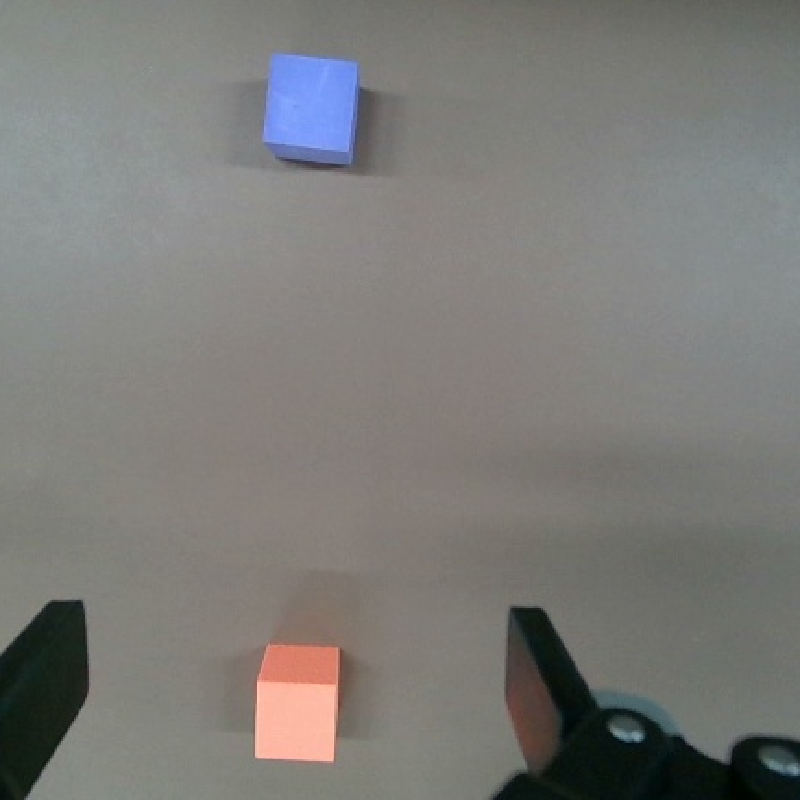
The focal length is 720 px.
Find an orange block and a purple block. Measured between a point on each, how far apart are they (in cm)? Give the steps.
Orange block: pixel (298, 704), depth ≈ 53.6 cm
Purple block: pixel (313, 108), depth ≈ 48.7 cm
Difference in the image plane ≈ 43.2 cm
Depth difference = 53.6 − 48.7 = 4.9 cm
Distance = √(difference in the image plane² + depth difference²) = √(43.2² + 4.9²) = 43.5 cm
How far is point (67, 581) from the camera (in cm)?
58.9
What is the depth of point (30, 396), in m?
0.572
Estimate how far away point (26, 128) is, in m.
0.549
